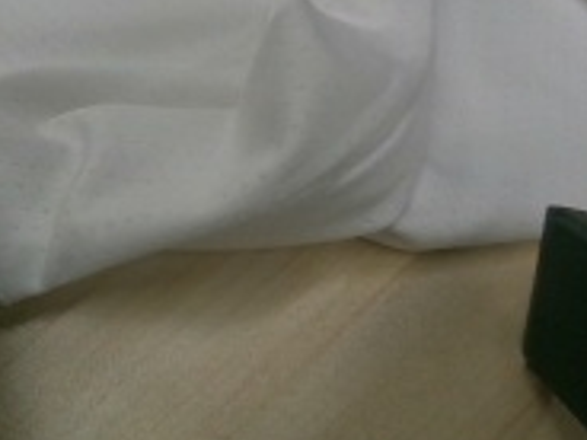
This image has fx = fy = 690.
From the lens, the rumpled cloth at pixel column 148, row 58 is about 127 millimeters away.
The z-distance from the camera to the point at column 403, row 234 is 101 millimeters.
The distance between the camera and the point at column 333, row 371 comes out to 106 millimeters.
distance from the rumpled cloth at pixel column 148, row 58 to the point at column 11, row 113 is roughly 34 millimeters
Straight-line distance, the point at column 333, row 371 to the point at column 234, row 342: 15 millimeters.
